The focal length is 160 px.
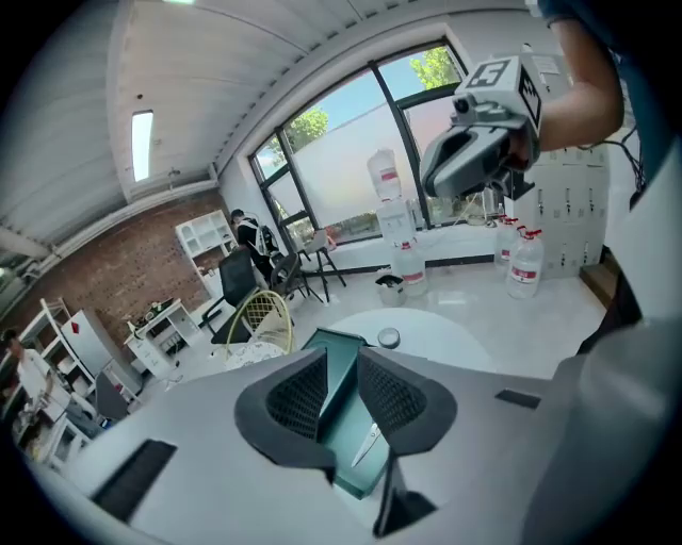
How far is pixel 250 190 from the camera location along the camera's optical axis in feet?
9.52

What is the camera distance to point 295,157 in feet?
8.09

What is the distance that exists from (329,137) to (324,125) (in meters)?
0.23

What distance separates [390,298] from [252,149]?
12.161 ft

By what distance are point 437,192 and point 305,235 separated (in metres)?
3.36

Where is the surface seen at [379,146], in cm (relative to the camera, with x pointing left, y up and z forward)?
(-53.2, 166.3, 182.1)

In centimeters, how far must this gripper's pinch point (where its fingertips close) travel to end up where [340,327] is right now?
44.0

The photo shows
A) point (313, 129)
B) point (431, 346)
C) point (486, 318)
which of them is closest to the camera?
point (431, 346)

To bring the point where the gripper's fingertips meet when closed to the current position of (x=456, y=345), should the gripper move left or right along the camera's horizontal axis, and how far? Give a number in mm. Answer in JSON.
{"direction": "right", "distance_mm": 267}

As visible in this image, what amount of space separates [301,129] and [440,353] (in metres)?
3.26

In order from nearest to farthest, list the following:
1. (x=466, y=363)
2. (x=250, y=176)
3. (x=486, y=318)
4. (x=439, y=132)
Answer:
(x=466, y=363) → (x=486, y=318) → (x=439, y=132) → (x=250, y=176)

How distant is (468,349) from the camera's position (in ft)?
0.95

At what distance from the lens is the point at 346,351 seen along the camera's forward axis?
1.113 feet

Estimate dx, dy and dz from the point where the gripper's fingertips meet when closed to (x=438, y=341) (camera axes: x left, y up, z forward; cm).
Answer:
(-23.5, -12.4, 23.3)

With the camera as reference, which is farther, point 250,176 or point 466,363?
point 250,176

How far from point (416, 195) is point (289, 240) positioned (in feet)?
9.16

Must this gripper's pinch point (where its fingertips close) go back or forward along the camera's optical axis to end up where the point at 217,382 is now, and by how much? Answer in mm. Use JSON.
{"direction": "back", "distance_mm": 65}

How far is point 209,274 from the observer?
303.7cm

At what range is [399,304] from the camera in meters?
1.57

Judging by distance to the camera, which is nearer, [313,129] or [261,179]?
[313,129]

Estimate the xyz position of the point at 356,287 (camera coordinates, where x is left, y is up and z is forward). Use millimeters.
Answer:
(-224, -254, 2210)

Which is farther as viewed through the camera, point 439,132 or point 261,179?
point 261,179

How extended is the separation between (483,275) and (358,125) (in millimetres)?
2482

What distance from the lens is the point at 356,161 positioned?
208.1 centimetres

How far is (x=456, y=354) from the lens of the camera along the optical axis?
0.29 m

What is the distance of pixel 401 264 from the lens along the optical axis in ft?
5.00

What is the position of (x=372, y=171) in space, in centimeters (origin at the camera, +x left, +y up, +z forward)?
(-33.8, 103.2, 152.6)
